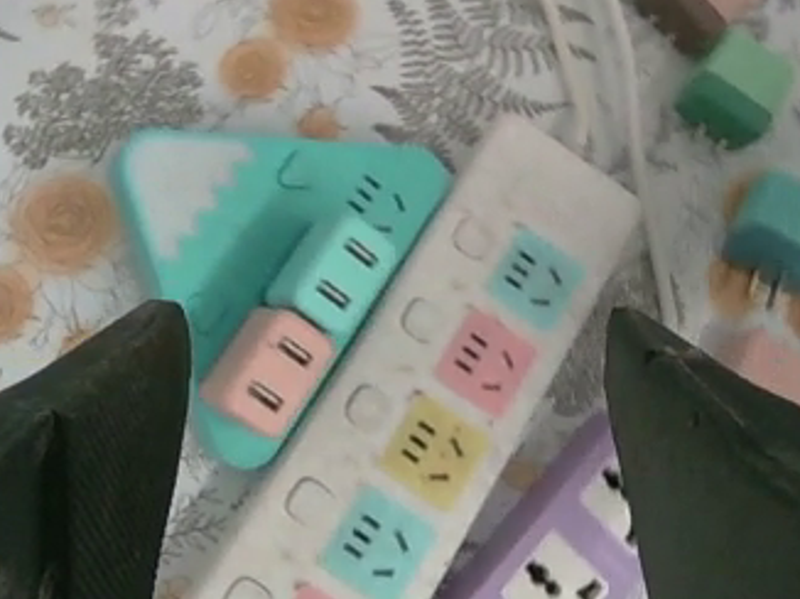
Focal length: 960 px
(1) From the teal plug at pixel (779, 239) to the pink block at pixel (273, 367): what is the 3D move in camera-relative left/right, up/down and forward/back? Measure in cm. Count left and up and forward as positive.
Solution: 22.0, -3.9, -11.8
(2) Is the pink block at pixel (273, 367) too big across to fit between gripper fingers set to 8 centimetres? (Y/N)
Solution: N
